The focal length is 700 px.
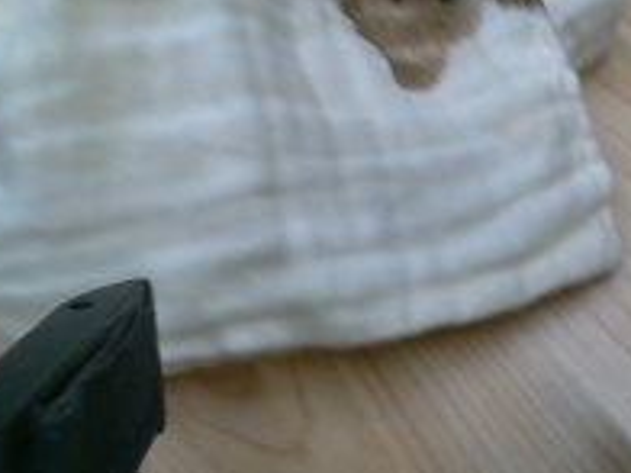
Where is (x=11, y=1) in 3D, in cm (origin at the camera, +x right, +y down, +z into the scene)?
(-4.6, -3.6, 11.2)

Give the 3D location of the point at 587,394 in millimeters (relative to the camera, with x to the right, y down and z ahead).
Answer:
(46, 27, 115)

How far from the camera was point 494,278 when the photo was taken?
0.124 metres

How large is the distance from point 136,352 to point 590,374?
7.8 cm

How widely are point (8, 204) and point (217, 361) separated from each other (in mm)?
41

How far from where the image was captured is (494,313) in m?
0.122

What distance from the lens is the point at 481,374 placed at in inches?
4.68

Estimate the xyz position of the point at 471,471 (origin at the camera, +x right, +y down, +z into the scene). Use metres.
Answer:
(0.025, 0.038, 0.111)

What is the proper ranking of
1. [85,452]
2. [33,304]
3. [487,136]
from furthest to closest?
1. [487,136]
2. [33,304]
3. [85,452]

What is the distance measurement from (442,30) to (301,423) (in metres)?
0.075

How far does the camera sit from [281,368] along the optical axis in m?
0.124

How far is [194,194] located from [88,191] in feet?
0.052

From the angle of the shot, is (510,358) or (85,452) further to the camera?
(510,358)

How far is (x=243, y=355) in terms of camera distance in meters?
0.117

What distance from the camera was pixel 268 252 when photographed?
11.0 centimetres

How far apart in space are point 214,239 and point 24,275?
0.028m

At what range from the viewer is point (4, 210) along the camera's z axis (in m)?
0.112

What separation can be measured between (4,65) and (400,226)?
0.065 m

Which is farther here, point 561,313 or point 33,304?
point 561,313

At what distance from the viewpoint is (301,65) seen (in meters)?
0.118

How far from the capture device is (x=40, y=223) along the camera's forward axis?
111mm

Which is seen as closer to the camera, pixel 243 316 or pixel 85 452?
pixel 85 452

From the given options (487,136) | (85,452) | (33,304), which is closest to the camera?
(85,452)
